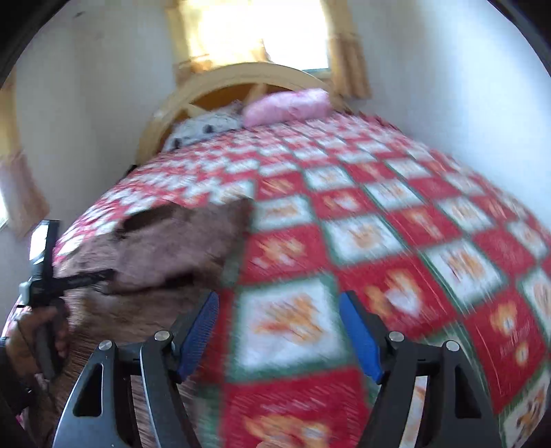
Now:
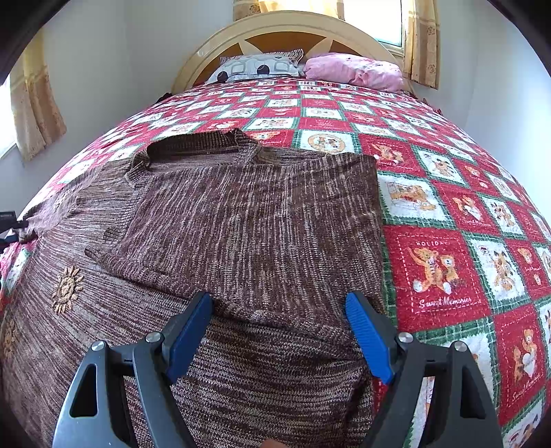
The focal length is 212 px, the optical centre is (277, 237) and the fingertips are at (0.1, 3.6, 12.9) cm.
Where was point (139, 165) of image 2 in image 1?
[119, 236]
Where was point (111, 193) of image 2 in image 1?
[104, 256]
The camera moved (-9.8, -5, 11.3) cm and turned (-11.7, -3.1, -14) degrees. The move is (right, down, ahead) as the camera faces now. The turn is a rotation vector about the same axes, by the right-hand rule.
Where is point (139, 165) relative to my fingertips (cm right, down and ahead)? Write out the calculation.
Match in image 1: (119, 236)
Lens distortion: too large to triangulate
Depth ≈ 23.6 cm
Right of the camera ≈ -19.2 cm
Down from the camera ≈ -10.0 cm
From the fingertips = (right, down, depth) - fingertips = (-19.2, -10.0, 23.6) - (0.1, 3.6, 12.9) = (-19.3, -13.6, 10.7) cm
Would closing now pinch that exact spot? no
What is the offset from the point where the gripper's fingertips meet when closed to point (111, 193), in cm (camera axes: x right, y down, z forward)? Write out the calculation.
Match in image 1: (104, 256)
Lens distortion: too large to triangulate
Depth ≈ 20.4 cm
Right of the camera ≈ -21.1 cm
Down from the camera ≈ -5.5 cm
From the fingertips = (right, down, depth) - fingertips = (-21.1, -5.5, 20.4) - (0.1, 3.6, 12.9) = (-21.2, -9.1, 7.5) cm
Would closing now pinch that exact spot? no
